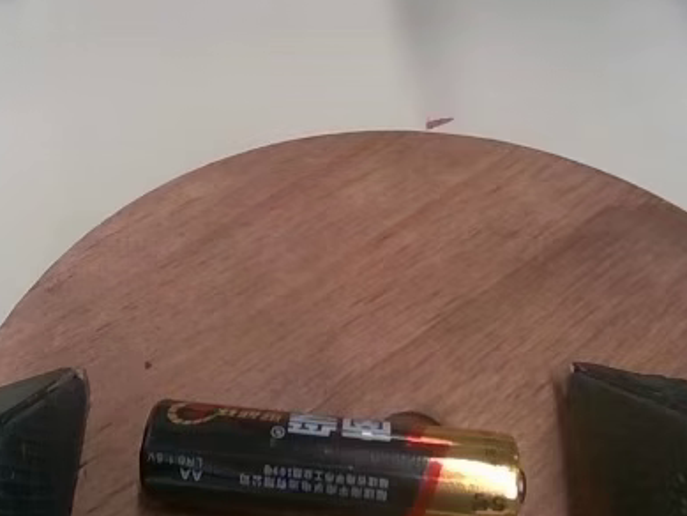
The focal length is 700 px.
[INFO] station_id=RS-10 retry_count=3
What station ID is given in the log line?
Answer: The station ID is RS-10.
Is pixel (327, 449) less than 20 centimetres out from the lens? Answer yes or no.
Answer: Yes.
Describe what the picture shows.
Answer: A black and gold AA battery lies on a round wooden surface between two dark gripper fingers, with a pale surface behind.
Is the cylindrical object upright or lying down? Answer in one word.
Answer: Lying
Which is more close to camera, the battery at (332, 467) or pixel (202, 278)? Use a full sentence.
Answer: Out of the battery at (332, 467) and pixel (202, 278), closest to the camera is the battery at (332, 467).
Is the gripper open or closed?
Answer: It is open.
